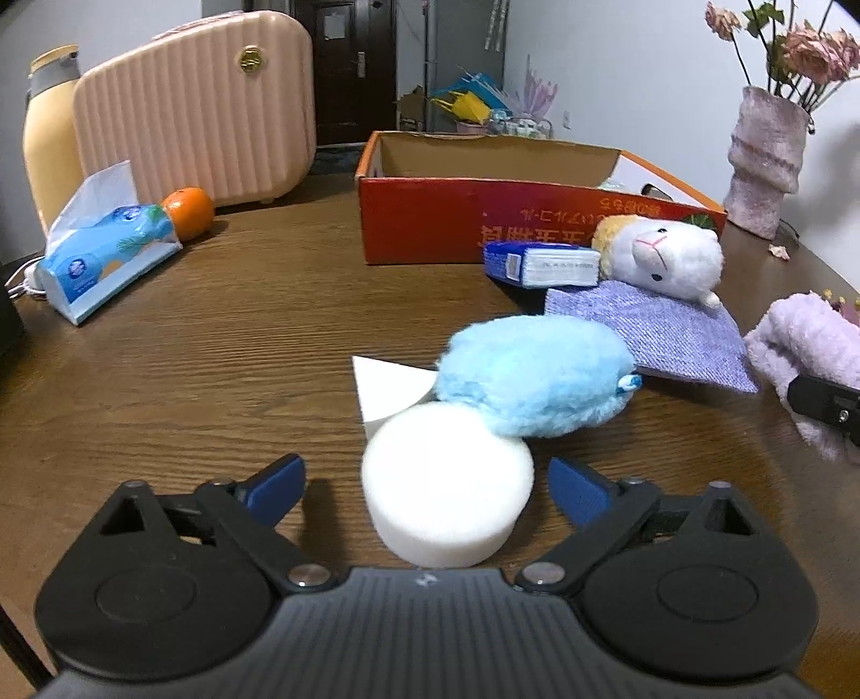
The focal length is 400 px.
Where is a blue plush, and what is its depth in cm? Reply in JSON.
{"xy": [535, 374], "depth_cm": 13.6}
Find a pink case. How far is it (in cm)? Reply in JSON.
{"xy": [199, 102], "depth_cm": 31.5}
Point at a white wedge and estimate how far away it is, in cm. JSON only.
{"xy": [385, 390], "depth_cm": 17.3}
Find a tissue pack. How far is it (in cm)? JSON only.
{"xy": [108, 253], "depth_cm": 25.4}
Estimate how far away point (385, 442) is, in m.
0.138
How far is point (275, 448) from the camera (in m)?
0.175
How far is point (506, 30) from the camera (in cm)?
209.6
